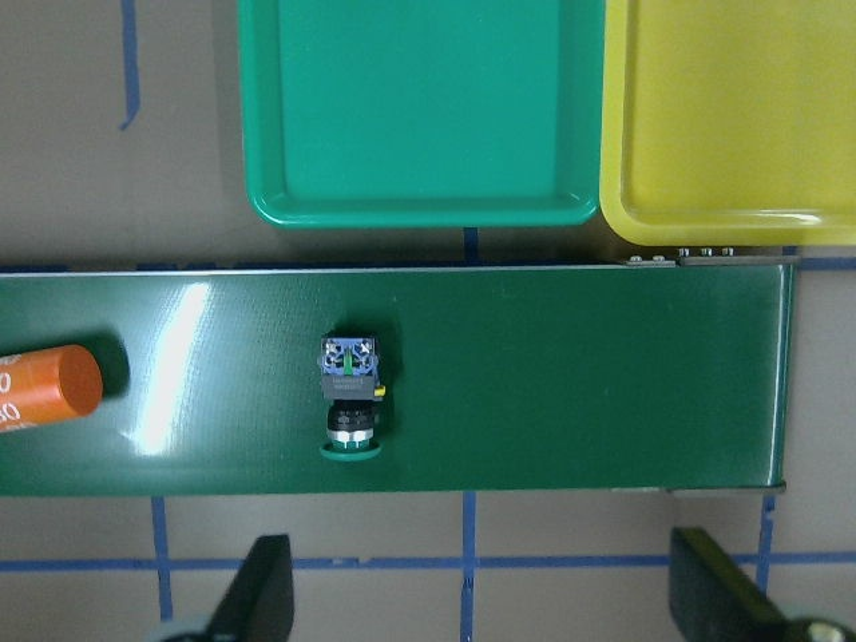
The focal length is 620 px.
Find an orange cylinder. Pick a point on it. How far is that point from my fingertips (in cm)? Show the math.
Where the fingertips would meet: pixel (476, 545), depth ~ 16.0 cm
Orange cylinder: pixel (51, 384), depth ~ 38.0 cm
Ahead = object depth - fingertip depth = 38.0 - 16.0 = 22.0 cm
Right of the fingertips ~ -24.4 cm
Down from the fingertips ~ -1.9 cm
Total distance = sqrt(ahead**2 + right**2 + down**2) = sqrt(22.0**2 + (-24.4)**2 + (-1.9)**2) = 32.9 cm
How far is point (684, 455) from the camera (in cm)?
41.3
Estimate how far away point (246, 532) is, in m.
0.496
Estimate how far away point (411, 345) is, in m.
0.404
